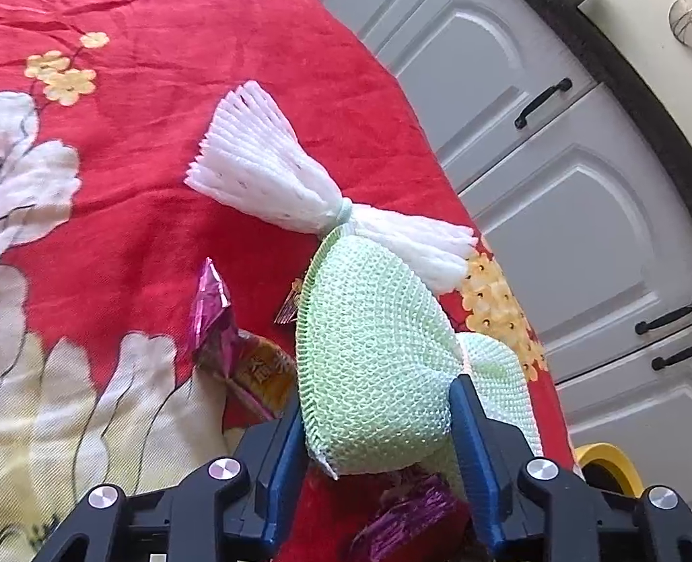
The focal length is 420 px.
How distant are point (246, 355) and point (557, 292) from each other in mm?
620

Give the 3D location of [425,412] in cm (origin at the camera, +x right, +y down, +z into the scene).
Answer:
(2.1, 3.5, 10.5)

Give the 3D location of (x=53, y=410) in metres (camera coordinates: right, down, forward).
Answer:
(-0.094, 0.039, 0.103)

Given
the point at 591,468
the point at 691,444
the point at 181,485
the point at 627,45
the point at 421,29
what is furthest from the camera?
the point at 627,45

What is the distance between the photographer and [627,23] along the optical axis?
2.662 feet

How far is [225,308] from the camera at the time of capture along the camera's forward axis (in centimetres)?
11.9

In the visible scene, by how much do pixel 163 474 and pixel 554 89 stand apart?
2.259 ft

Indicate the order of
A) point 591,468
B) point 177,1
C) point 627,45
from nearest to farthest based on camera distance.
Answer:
1. point 177,1
2. point 591,468
3. point 627,45

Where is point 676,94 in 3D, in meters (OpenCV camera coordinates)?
(0.872, -0.518, 0.766)

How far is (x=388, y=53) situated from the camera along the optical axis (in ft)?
2.687

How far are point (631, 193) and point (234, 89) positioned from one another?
0.566 m

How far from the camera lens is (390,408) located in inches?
3.93

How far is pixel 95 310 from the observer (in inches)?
4.92

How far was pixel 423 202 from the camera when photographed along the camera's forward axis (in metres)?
0.249

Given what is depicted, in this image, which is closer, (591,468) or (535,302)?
(591,468)

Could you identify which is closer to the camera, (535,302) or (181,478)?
(181,478)

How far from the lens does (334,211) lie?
17.9cm

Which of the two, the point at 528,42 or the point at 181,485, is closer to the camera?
the point at 181,485

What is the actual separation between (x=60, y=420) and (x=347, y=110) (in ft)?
0.771

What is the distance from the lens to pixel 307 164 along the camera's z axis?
0.174 m

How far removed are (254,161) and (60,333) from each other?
0.095 m

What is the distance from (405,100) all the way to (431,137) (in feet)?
1.680

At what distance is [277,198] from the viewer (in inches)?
6.37
